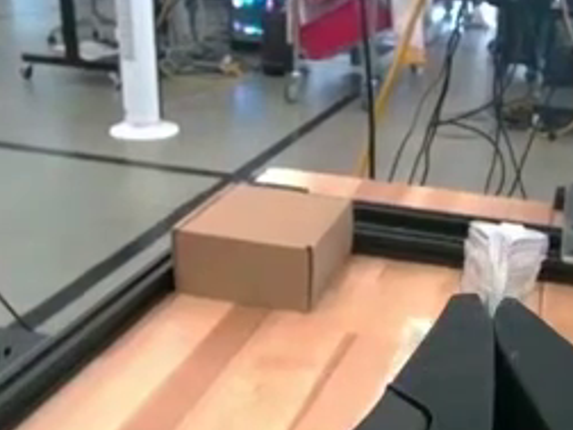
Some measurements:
Query: Tell me whether the point at (562, 235) is closer to the camera than the point at (271, 133).
Result: yep
Query: Straight-line distance, the point at (258, 94) to the point at (198, 44), in m?
Result: approx. 0.66 metres
Query: distance from camera to the point at (198, 44), in m?
Result: approx. 4.62 metres
Query: Compute the depth of the point at (303, 180) in camera coordinates. Measure in m.
Result: approx. 0.77 metres
Query: So how far away from us is the point at (164, 121) in this picture, in m?
Result: approx. 3.67 metres
Query: What depth does the camera see the point at (258, 94) at, in m?
Result: approx. 4.20 metres
Query: Say the depth of the point at (239, 276). Measure in m.
Result: approx. 0.54 metres
